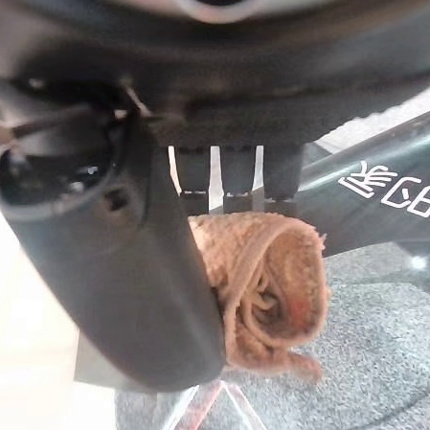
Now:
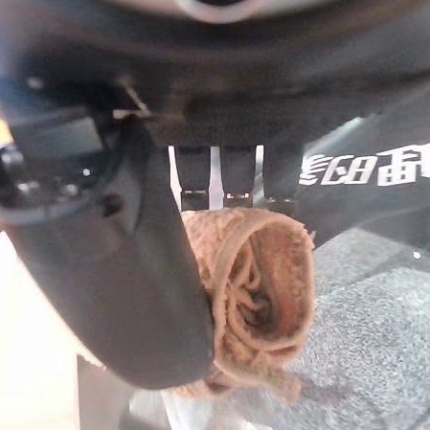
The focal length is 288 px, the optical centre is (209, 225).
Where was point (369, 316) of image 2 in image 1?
[360, 319]
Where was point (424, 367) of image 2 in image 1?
[395, 380]
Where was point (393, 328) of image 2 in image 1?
[379, 336]
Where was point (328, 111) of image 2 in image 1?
on the gripper
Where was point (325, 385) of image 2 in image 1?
hidden
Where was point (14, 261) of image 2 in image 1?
hidden
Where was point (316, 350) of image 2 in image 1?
hidden
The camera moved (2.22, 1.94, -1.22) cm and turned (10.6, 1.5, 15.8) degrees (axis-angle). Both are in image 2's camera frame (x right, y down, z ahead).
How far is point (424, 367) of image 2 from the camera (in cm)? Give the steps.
Match in image 1: (395, 380)
Lens distortion: small
Corrected for the turn = (395, 380) rotated by (-10.6, -1.5, -15.8) degrees = (449, 388)
Disparity in x = 449 - 424 = 25 px
Pixels from centre = 449 - 209 = 240 px
Depth = (focal length * move right - pixels from centre * move ahead) / disparity = (288 * 2.22 - 240 * (-1.22)) / 25 = (639.36 - (-292.8)) / 25 = 932.16 / 25 = 37.3 cm
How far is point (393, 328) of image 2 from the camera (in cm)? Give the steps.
Match in image 1: (379, 336)
Lens distortion: small
Corrected for the turn = (379, 336) rotated by (-10.6, -1.5, -15.8) degrees = (414, 344)
Disparity in x = 414 - 393 = 21 px
Pixels from centre = 414 - 209 = 205 px
Depth = (focal length * move right - pixels from centre * move ahead) / disparity = (288 * 2.22 - 205 * (-1.22)) / 21 = (639.36 - (-250.1)) / 21 = 889.46 / 21 = 42.4 cm
